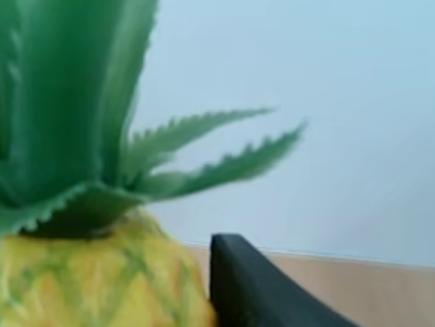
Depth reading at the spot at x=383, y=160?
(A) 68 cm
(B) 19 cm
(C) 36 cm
(C)
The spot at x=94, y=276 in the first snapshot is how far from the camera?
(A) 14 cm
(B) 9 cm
(B)
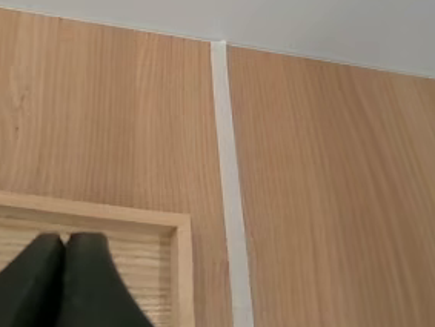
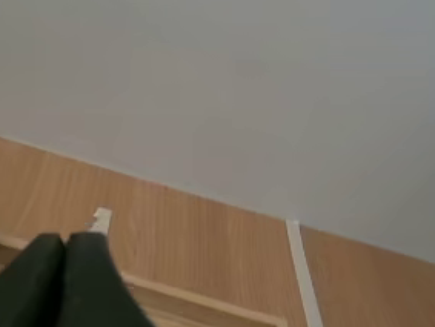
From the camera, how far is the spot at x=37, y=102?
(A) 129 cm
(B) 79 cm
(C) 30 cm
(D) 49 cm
(D)
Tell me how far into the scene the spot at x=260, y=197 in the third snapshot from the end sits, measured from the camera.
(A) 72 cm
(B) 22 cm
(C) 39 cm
(C)
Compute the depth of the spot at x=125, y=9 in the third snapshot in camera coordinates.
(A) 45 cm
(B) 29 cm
(A)
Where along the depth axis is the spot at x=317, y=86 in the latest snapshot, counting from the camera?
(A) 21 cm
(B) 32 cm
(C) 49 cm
(C)
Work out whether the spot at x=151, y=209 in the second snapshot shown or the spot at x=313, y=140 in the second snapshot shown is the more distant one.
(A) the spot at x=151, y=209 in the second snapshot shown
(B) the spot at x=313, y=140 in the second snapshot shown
(B)
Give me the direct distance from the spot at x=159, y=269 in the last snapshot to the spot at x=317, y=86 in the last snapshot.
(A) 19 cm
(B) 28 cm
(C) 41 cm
(A)
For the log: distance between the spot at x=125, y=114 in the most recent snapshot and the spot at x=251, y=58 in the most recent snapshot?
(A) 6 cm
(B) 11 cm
(B)
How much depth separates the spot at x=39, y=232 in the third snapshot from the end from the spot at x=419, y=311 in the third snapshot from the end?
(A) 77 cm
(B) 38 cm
(B)
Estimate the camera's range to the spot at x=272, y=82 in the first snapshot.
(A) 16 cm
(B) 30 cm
(B)
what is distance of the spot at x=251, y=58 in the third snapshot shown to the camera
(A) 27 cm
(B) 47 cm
(B)
